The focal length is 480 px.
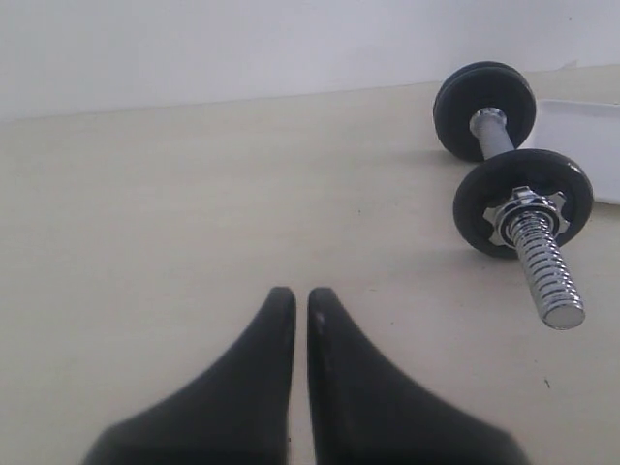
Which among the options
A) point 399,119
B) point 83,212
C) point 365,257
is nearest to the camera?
point 365,257

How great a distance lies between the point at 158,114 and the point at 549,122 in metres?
0.493

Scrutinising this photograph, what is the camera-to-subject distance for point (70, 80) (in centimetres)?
65.8

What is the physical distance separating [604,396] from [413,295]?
12.5 centimetres

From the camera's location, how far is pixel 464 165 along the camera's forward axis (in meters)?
0.484

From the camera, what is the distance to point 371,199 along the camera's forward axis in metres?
0.452

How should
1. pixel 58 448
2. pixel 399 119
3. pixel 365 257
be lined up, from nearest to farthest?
pixel 58 448 < pixel 365 257 < pixel 399 119

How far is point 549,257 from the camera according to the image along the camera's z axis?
27.4 centimetres

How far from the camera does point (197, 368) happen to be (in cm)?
31.3

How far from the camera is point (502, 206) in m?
0.315

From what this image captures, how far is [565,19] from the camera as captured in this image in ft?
2.018

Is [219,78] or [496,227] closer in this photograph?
[496,227]

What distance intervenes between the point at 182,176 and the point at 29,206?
0.156 metres

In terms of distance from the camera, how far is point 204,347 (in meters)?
0.326

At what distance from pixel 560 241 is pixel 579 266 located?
0.123ft

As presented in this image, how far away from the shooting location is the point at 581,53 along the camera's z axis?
644mm

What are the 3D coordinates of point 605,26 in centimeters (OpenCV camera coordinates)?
(38.3, -23.8, 62.0)

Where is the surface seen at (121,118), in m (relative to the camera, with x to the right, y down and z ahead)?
(-0.259, -0.128, 0.667)

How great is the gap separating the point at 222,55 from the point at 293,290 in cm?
39.7

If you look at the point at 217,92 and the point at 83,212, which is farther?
the point at 217,92

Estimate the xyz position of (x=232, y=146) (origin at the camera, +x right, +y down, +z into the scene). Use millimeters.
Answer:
(-90, -77, 568)

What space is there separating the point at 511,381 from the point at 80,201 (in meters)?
0.431

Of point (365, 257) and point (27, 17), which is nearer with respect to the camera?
point (365, 257)
